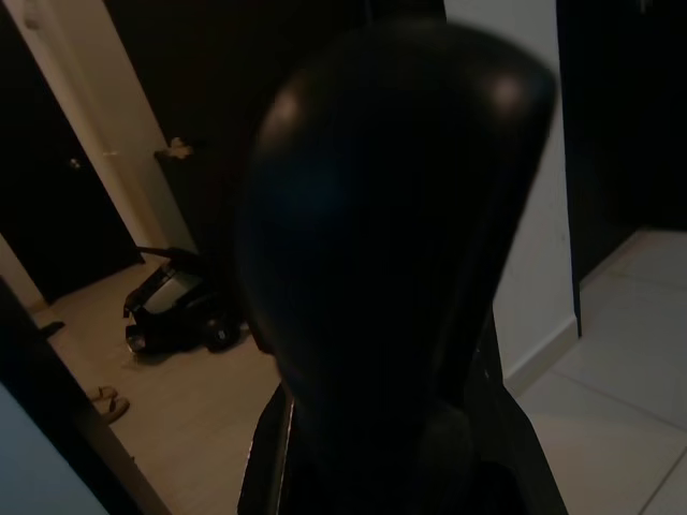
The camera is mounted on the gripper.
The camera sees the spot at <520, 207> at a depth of 6.2 cm.
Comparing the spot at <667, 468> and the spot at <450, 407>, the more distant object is the spot at <667, 468>.
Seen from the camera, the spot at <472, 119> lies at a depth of 5.5 cm.
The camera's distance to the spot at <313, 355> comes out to 6.6 cm.
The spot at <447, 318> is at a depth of 6.3 cm.
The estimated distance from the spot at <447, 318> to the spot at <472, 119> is 2.8 cm.
